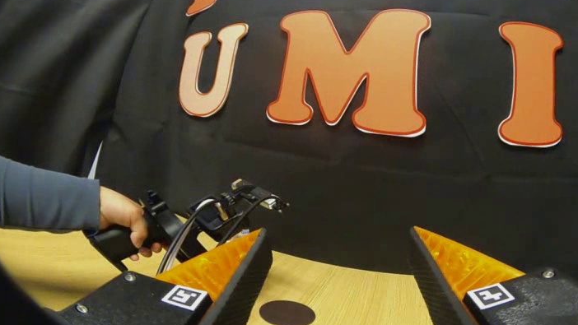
**From this vantage point, how far off is point column 529, row 25? [m] Answer in JSON.**
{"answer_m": 0.283}

**Camera distance of point column 244, row 165? [m] Answer in JSON.**
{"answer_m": 0.655}

**Roughly how much farther back than point column 261, row 296 is point column 303, row 127? [m] Answer in JSON.**
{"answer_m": 0.121}

**In three-dimensional space, how far apart are point column 261, row 296 and point column 529, row 25? [m] Answer in JSON.**
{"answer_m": 0.801}

**Straight-line distance, point column 303, row 127 to point column 244, row 165? [m] Answer in JSON.**
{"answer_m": 0.194}

**Order point column 342, row 158 and point column 226, row 188 by distance to the camera: which is closest? Answer in JSON.**
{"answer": "point column 342, row 158"}

**What's the depth of point column 435, row 177 in this frame? [m] Answer in JSON.**
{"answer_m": 0.440}

